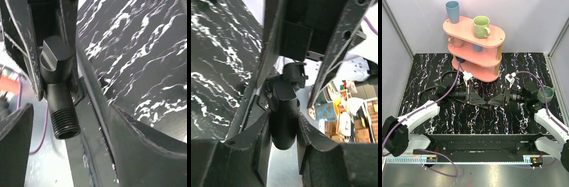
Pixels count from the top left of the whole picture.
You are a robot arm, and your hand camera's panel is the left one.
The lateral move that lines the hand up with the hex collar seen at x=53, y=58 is 1.0 cm left.
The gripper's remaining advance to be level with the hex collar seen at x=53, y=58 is 1.9 cm.
